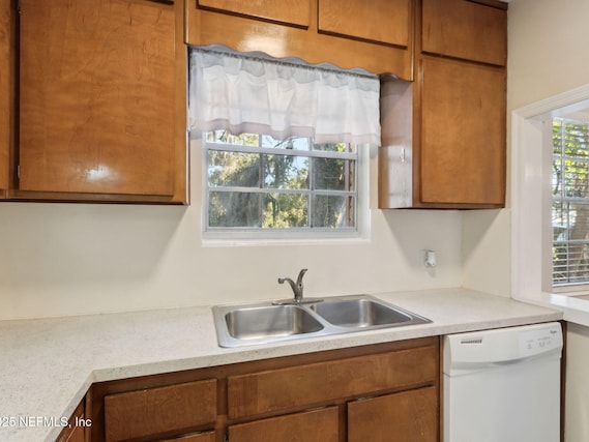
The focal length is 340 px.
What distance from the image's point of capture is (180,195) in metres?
1.43

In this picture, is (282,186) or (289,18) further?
(282,186)

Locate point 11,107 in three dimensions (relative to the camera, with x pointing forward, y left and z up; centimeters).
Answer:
(124, 98, 40)

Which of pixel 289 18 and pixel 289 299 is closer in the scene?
pixel 289 18

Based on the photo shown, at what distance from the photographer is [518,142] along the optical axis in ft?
5.90

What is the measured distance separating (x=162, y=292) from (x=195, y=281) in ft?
0.52

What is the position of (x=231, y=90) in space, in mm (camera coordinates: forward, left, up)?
(1674, 304, 633)

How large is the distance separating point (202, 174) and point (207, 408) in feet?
3.46

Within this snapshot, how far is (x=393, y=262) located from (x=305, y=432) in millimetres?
1102

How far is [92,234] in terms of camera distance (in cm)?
159

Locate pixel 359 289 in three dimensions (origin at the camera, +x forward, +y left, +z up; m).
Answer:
(1.96, -0.38, -0.39)

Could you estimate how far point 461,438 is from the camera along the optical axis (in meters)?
1.40

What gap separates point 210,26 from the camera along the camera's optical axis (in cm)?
145

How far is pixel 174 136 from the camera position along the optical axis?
1.40 metres

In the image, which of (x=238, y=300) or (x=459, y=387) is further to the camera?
(x=238, y=300)

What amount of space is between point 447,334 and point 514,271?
71 cm

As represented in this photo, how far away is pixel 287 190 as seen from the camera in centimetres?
197

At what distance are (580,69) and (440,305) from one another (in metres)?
1.27

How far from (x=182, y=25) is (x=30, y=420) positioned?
1397 mm

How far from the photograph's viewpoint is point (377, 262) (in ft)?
6.55

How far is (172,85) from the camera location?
1388 millimetres
